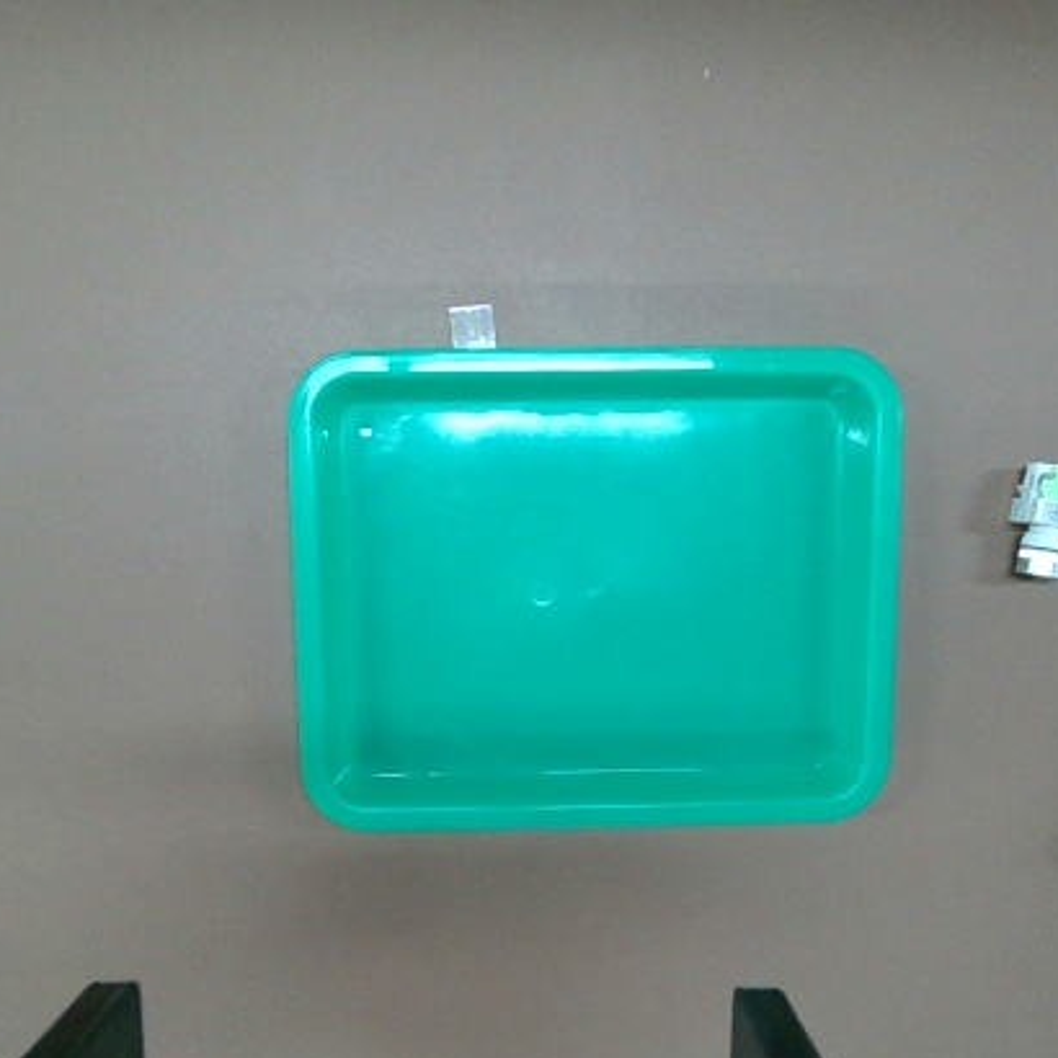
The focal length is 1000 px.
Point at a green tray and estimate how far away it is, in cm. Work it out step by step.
Location: (594, 574)
Opposite edges: (295, 589), (894, 589)
Span in the image = 894 - 295 = 599 px
Actual span: about 32.8 cm
Depth = focal length * actual span / span in the image = 1000 * 32.8 / 599 = 54.8 cm
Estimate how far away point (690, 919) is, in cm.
60.0
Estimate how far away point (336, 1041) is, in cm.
60.2
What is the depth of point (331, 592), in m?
0.55
